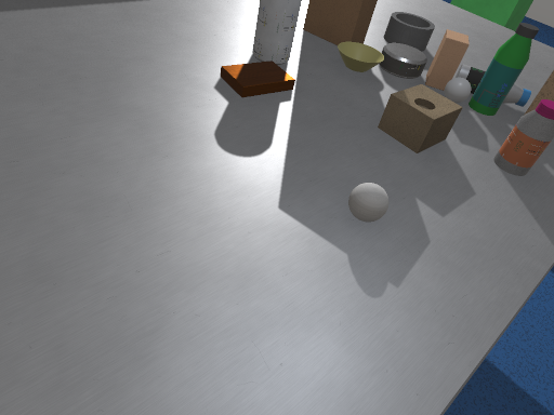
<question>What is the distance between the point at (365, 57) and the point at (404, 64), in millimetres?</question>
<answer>75</answer>
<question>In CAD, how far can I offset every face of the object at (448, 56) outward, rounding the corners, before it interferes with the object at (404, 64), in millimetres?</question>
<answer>11</answer>
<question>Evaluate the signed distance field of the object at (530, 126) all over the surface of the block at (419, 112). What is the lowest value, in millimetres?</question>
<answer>74</answer>
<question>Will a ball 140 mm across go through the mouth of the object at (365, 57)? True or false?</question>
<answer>False.</answer>
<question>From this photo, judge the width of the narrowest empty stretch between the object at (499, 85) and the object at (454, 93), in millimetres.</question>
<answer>10</answer>
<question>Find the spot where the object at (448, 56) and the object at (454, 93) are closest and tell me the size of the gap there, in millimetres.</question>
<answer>15</answer>
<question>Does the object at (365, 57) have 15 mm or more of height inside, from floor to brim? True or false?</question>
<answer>True.</answer>
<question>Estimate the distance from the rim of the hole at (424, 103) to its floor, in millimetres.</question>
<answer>10</answer>
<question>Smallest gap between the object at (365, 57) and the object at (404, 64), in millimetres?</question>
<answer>8</answer>
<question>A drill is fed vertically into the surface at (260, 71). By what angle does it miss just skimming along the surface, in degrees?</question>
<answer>90</answer>
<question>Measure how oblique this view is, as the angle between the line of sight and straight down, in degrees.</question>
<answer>48</answer>
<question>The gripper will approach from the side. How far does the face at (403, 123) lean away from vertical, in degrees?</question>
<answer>0</answer>
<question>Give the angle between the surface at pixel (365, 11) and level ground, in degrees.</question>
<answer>89</answer>
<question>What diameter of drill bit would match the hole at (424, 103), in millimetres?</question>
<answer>30</answer>
